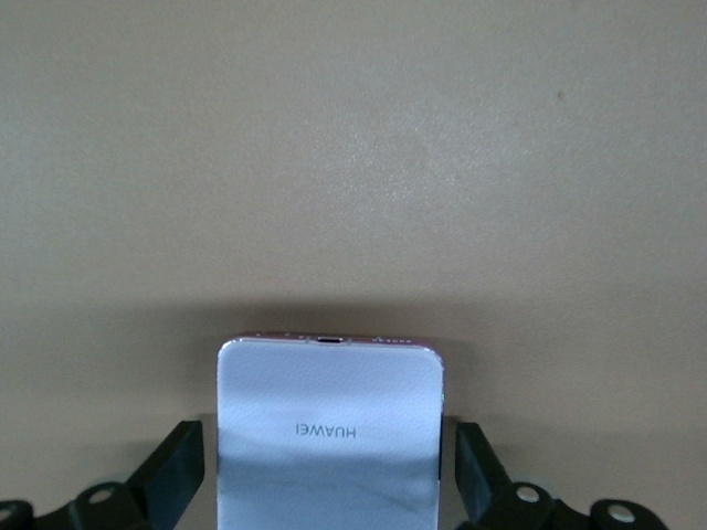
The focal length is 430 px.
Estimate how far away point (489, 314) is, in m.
0.150
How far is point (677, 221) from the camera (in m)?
0.146
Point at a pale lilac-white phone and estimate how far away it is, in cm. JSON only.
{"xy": [329, 420], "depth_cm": 13.5}
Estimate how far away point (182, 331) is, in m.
0.152
